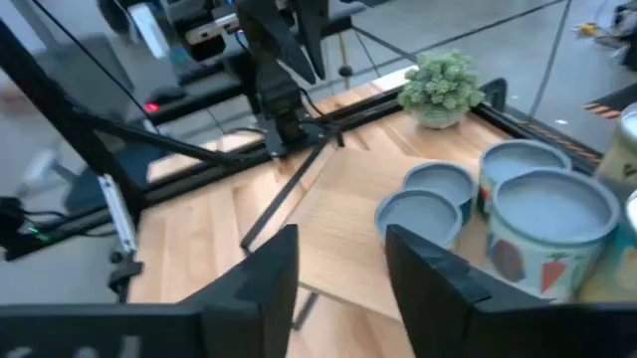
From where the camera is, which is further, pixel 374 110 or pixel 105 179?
pixel 374 110

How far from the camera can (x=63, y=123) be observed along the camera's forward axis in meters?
0.549

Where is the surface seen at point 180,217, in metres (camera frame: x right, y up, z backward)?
(-0.274, -0.074, -0.648)

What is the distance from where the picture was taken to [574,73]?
7.310 ft

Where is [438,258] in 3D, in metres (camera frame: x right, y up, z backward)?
(0.030, -0.019, -0.079)

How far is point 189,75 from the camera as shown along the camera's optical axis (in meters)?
1.038

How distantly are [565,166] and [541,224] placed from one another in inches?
3.51

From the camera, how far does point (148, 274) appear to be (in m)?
0.551

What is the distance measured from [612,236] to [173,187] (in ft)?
2.345

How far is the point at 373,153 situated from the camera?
414mm

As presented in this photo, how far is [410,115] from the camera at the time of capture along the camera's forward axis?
2.375 feet

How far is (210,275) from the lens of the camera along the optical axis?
0.517 meters

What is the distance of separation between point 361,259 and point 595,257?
170 mm

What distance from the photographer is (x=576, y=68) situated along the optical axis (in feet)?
7.425

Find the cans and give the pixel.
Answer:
(551, 224)

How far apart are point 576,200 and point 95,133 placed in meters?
0.690

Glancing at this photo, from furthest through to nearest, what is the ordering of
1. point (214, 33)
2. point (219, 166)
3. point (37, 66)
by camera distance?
point (219, 166)
point (37, 66)
point (214, 33)

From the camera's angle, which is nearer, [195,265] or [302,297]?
[302,297]
